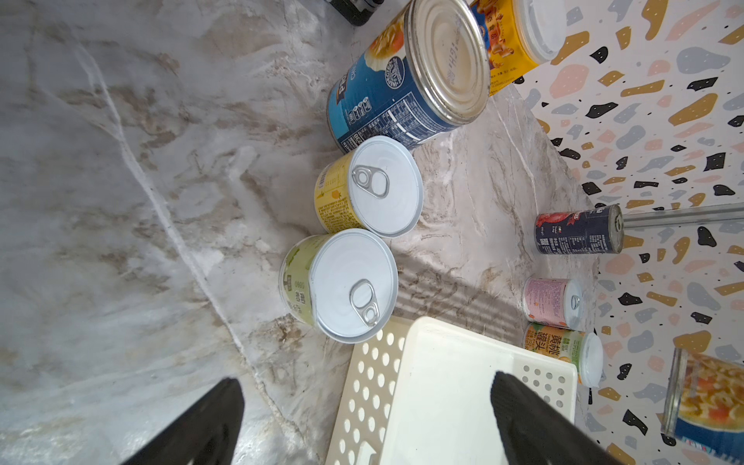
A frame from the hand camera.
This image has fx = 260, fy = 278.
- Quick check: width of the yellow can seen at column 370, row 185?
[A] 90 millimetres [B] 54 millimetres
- [A]
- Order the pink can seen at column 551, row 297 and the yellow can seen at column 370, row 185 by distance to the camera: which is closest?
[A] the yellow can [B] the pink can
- [A]
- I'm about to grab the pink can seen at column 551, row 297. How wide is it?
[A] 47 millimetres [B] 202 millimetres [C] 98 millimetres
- [C]
